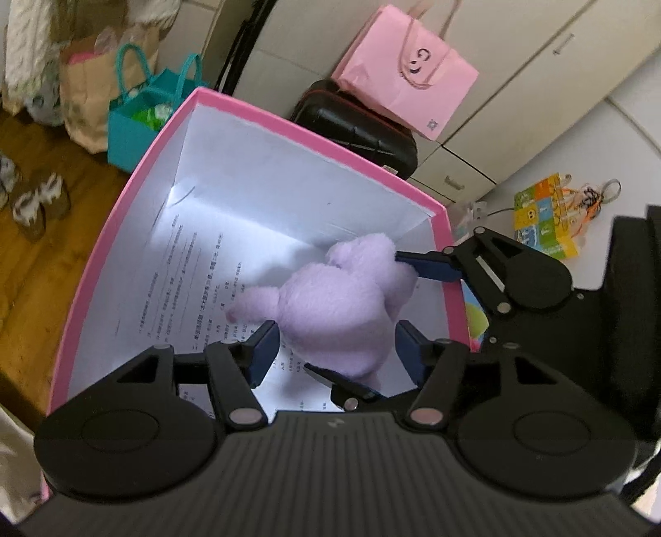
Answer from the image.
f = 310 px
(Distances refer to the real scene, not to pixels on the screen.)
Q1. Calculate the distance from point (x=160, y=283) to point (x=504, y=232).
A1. They're about 115.7 cm apart.

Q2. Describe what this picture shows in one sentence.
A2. A black gripper reaches into a white box with a pink rim to take hold of a purple plush toy, with bags, shoes and cabinets in the background.

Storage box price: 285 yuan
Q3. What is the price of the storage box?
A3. 285 yuan

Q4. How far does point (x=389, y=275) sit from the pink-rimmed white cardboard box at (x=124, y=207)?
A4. Roughly 15.5 cm.

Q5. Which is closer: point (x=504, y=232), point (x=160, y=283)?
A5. Point (x=160, y=283), it seems.

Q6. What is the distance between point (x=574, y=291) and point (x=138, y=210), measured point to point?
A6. 23.0 cm

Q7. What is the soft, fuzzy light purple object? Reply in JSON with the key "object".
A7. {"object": "plush toy"}

